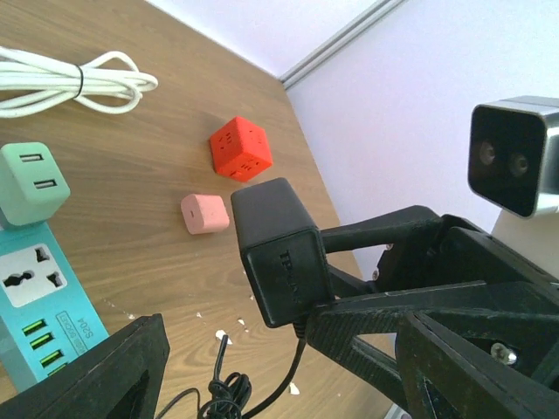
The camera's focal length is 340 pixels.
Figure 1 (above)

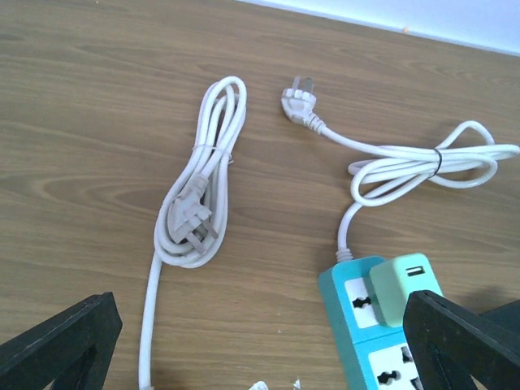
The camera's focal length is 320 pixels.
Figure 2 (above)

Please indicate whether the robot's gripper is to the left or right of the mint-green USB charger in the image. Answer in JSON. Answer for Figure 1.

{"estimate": "right"}

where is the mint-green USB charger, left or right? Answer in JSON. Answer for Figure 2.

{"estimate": "right"}

